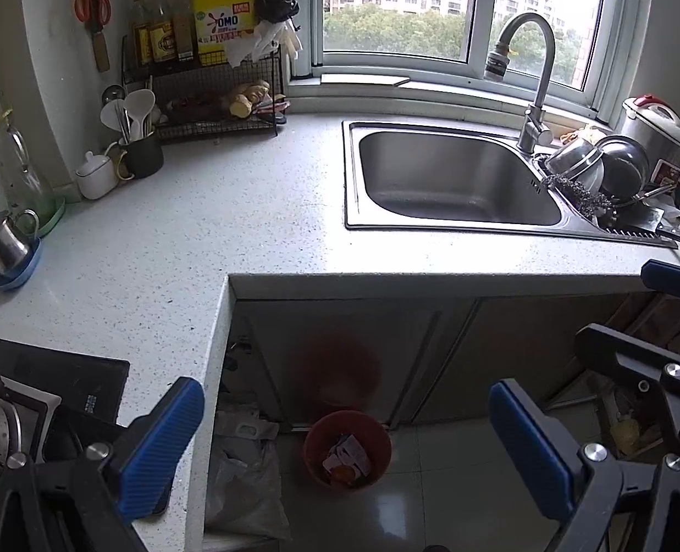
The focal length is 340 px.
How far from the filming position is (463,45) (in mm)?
751

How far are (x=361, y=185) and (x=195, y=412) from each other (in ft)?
1.656

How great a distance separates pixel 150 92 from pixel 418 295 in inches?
25.76

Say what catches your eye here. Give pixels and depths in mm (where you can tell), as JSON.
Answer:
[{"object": "L-shaped speckled countertop", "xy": [229, 220], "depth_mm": 493}, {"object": "small kettle", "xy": [9, 242]}, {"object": "wire rack", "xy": [218, 94]}, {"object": "steel sink", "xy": [449, 182], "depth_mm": 830}, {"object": "red waste bin", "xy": [347, 448], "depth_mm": 935}]

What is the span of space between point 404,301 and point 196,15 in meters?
0.722

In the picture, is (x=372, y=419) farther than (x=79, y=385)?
Yes

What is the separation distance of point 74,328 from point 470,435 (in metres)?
1.161

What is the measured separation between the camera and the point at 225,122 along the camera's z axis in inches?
26.60

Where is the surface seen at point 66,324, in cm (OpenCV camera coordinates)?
(-38.4, 6.6, 35.2)

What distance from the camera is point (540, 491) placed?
63 mm

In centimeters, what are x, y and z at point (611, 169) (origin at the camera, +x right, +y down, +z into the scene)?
(60.1, -23.9, 53.8)

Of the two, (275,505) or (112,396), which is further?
(275,505)

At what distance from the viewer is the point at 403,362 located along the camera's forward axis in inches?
24.98

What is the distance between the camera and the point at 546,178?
0.598 m

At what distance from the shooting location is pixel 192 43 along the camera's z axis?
569mm

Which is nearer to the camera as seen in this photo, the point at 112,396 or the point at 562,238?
the point at 112,396

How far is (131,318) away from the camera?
1.201 ft

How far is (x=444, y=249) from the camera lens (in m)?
0.455
